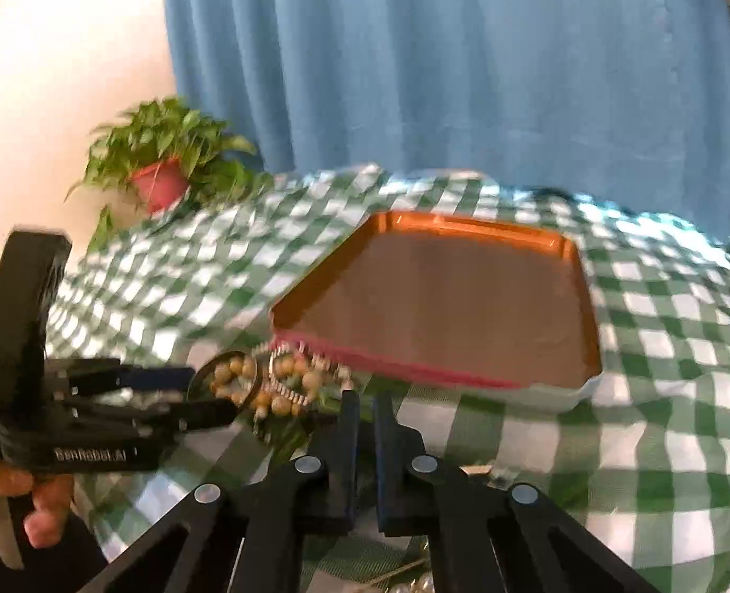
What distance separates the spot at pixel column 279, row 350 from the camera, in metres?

0.226 metres

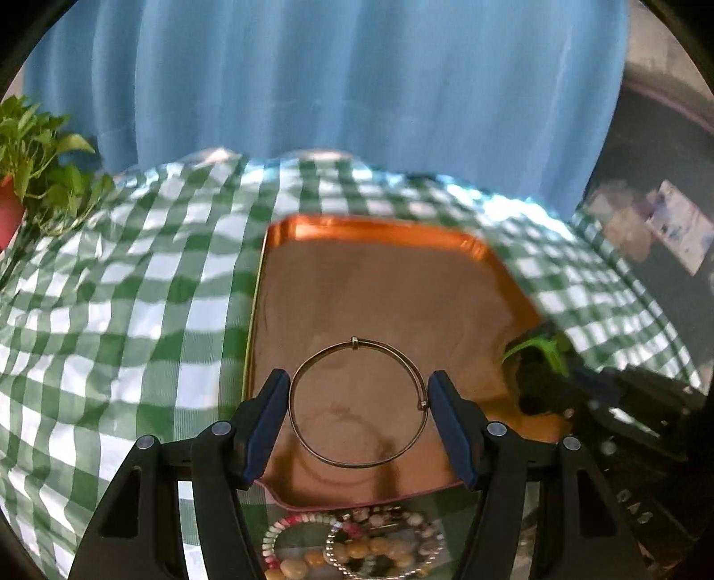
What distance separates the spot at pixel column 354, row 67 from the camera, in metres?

0.313 metres

